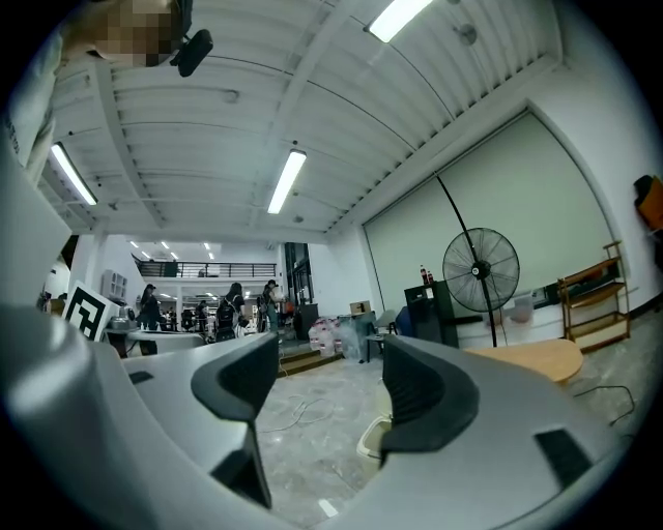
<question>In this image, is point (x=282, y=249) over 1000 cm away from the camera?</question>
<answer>No.</answer>
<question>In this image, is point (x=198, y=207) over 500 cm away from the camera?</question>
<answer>No.</answer>
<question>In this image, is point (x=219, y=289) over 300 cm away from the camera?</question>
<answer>Yes.</answer>
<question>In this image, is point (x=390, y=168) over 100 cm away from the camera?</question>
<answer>Yes.</answer>
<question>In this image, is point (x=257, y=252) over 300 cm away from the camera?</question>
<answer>Yes.</answer>
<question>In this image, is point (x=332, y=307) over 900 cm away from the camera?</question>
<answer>No.</answer>
